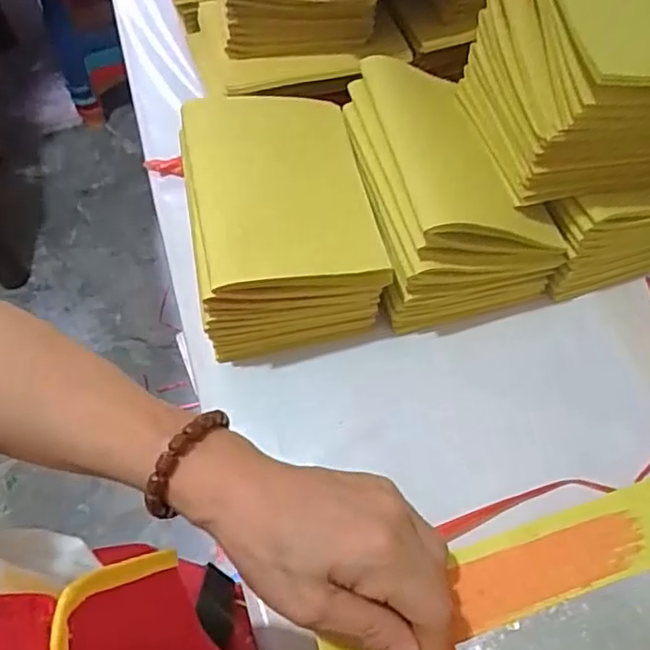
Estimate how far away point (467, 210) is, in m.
0.41
